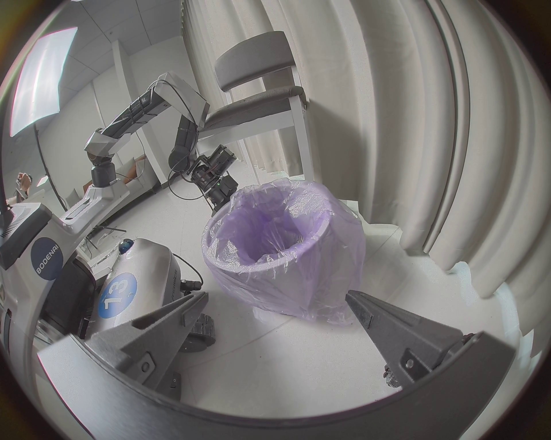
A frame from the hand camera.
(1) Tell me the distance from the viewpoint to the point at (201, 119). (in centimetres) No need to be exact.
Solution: ~29 cm
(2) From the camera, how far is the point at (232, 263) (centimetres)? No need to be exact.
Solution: ~18 cm
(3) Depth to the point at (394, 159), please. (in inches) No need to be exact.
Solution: ~12 in
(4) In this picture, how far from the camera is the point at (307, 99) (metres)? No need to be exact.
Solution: ~0.42 m
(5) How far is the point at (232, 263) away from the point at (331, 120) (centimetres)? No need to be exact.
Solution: ~52 cm
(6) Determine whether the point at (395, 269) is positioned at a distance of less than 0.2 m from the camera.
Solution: No
